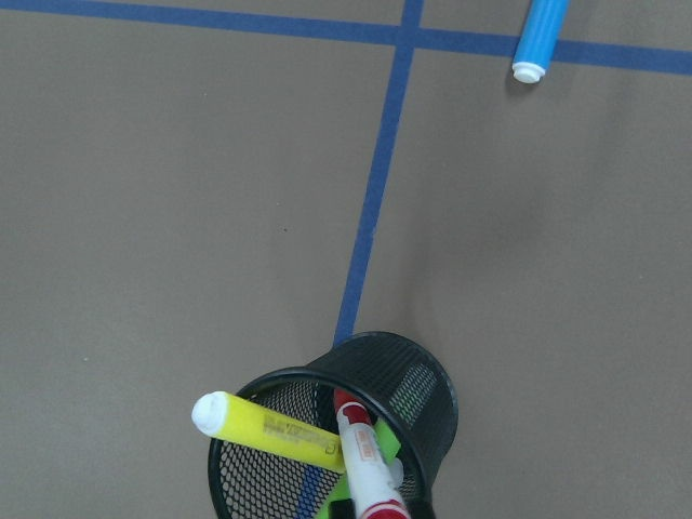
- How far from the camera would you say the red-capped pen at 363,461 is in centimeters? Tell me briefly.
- The depth is 17.2 cm.
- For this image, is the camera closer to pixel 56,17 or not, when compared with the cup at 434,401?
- no
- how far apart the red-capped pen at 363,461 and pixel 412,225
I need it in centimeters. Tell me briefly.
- The distance is about 13.2 cm.
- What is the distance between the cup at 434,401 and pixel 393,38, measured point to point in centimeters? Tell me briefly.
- About 18.7 cm apart.
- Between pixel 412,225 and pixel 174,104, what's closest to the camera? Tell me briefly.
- Pixel 412,225.
